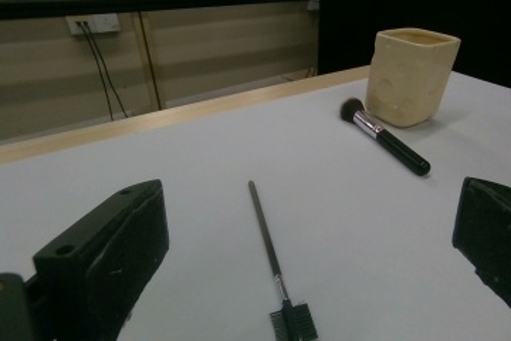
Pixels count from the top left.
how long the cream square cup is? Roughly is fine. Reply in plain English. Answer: My estimate is 14 centimeters.
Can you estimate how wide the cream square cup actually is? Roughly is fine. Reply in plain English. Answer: Probably around 10 centimeters.
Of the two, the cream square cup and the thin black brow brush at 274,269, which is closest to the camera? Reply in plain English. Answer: The thin black brow brush sits closer.
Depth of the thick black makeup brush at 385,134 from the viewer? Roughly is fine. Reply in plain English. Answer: Depth: 37 centimeters.
